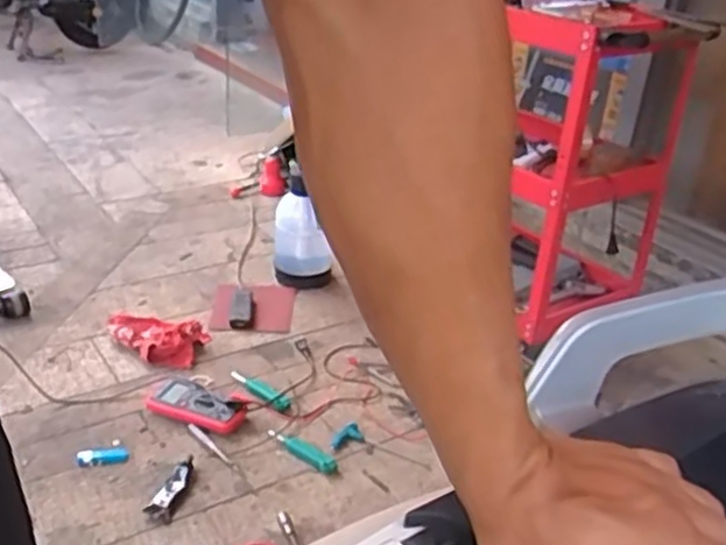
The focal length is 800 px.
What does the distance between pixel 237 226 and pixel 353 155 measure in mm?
1936

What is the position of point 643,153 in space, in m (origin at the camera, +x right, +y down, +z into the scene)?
(0.597, -0.254, 1.718)

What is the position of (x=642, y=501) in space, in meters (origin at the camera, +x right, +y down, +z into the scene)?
(0.116, 0.095, 0.334)

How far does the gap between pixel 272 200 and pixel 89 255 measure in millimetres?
567

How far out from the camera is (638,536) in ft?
1.052

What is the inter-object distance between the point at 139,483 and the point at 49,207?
1.121 m

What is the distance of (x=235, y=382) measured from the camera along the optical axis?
154.8 centimetres

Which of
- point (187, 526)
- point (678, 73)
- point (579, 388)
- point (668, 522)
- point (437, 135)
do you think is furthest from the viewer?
point (678, 73)

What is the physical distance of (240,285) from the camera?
189.4 centimetres

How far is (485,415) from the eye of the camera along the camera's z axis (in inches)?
12.80

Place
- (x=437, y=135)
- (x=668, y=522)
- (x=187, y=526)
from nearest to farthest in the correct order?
(x=437, y=135) < (x=668, y=522) < (x=187, y=526)

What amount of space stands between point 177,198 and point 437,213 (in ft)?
6.896

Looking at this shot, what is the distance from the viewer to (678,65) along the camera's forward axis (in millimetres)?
1613

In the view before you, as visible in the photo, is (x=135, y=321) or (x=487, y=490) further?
(x=135, y=321)

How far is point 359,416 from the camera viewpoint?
59.37 inches

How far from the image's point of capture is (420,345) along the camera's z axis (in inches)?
12.66

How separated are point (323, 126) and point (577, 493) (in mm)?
184

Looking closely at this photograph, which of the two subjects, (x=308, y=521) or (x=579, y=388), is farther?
(x=308, y=521)

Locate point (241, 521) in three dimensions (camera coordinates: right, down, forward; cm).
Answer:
(-19.1, 39.2, 125.7)

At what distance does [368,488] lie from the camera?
135.1 cm

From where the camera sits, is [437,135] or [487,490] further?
[487,490]

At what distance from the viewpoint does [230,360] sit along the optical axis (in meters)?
1.627

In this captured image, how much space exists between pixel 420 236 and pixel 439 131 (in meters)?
0.039
